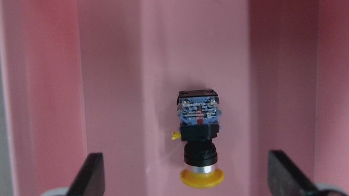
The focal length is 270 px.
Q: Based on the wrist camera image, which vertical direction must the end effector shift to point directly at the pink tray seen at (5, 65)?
Up
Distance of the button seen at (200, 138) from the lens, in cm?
21.5 centimetres
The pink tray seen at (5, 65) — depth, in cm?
15.9 centimetres
